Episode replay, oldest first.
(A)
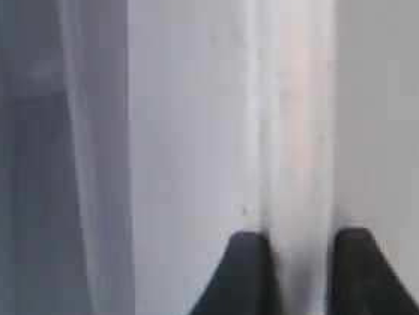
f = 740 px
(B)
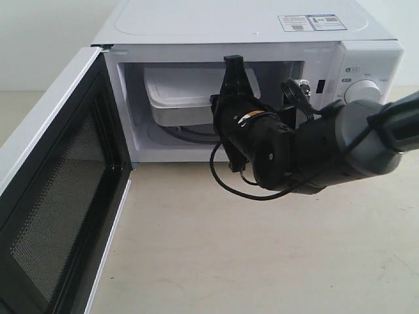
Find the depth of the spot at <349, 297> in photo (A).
approx. 9.7 centimeters
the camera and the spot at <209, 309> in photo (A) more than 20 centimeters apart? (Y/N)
N
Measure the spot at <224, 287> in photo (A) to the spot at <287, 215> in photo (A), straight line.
approx. 1.4 centimeters
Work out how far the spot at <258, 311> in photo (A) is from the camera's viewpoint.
approx. 9.7 centimeters
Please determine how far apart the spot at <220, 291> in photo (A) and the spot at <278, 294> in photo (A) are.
approx. 1.7 centimeters
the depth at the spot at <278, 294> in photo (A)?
approx. 11.2 centimeters
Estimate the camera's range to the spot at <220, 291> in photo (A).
approx. 9.7 centimeters
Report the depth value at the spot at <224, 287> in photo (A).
approx. 9.8 centimeters
